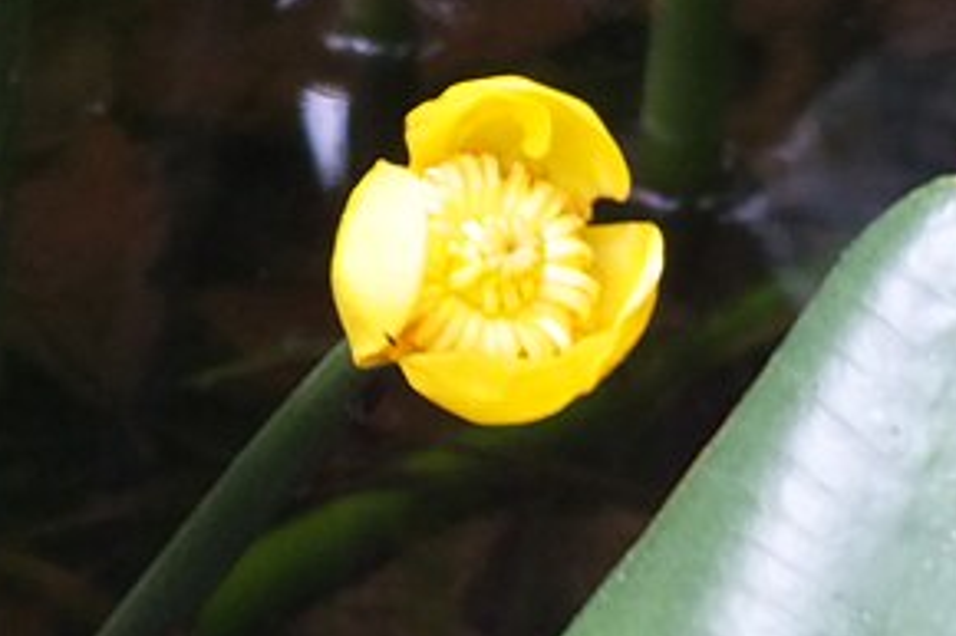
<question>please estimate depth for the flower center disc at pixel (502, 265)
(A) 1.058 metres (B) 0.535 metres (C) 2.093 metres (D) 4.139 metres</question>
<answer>B</answer>
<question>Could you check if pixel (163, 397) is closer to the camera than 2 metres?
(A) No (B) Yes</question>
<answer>B</answer>
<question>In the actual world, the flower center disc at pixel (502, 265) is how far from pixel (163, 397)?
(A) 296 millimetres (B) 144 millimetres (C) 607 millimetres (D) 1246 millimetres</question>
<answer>A</answer>
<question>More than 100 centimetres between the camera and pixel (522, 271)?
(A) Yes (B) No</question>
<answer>B</answer>
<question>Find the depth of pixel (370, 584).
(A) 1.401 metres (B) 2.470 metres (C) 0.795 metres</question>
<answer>C</answer>
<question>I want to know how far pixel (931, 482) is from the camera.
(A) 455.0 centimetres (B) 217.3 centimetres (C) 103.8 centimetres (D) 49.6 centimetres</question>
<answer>D</answer>
